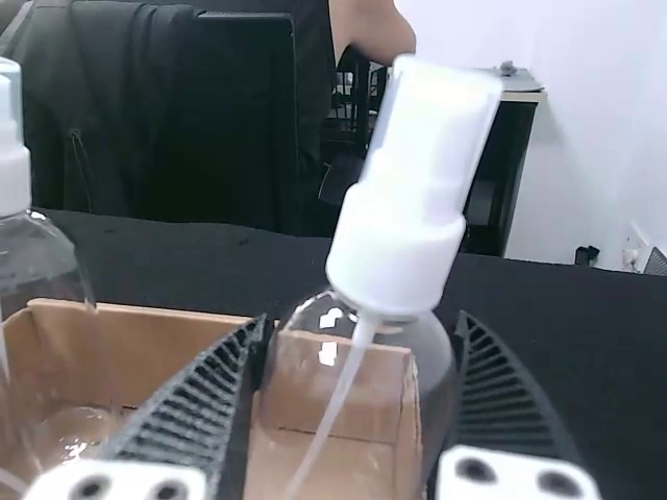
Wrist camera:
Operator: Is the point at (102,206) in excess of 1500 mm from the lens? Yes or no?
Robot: no
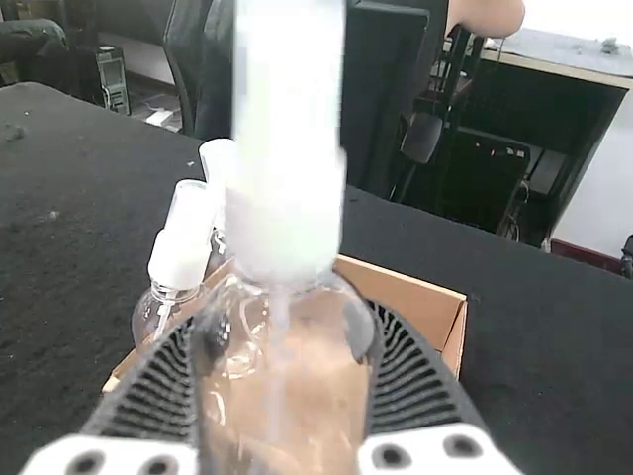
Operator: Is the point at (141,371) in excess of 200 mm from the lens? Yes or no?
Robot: no
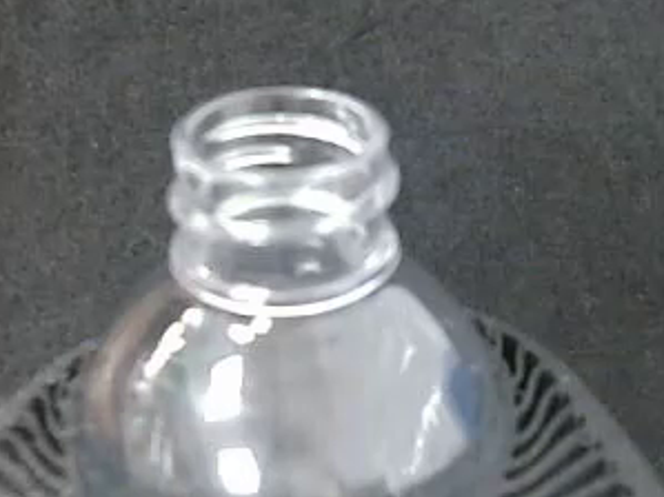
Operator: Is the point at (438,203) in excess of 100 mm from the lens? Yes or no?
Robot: yes
